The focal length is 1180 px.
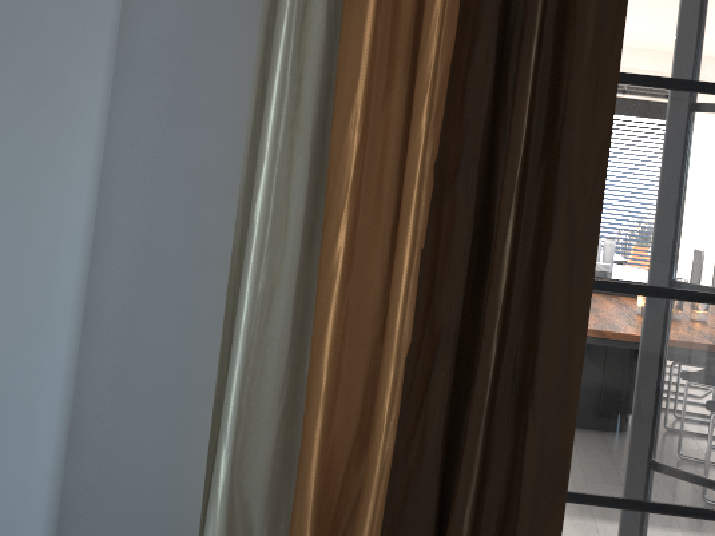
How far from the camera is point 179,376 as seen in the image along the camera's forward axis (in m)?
2.80

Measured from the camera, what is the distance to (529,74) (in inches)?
98.5

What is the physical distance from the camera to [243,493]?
107 inches

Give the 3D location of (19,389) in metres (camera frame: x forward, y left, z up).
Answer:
(2.51, 0.68, -0.24)

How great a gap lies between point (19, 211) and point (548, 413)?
114 centimetres

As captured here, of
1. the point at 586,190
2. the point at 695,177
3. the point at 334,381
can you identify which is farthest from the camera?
the point at 695,177

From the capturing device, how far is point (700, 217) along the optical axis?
2841 mm

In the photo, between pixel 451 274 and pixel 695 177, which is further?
pixel 695 177

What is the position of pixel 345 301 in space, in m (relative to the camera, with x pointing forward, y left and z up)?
(2.64, 0.02, -0.07)

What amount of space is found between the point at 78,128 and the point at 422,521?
1.13 meters

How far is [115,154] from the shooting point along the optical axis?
279cm

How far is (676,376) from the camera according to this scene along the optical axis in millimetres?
2872

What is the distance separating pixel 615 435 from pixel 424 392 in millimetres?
573

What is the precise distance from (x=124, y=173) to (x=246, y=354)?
51 cm

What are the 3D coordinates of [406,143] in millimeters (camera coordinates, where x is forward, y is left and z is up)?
(2626, -110, 276)

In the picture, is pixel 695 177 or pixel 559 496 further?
pixel 695 177

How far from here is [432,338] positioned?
2.62 meters

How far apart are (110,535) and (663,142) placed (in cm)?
160

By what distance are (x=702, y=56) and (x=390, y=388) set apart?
1.11 meters

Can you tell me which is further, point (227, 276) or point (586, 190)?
point (227, 276)

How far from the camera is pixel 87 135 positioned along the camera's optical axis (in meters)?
2.68

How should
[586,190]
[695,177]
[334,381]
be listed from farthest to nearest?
[695,177] > [334,381] > [586,190]

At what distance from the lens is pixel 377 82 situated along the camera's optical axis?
104 inches
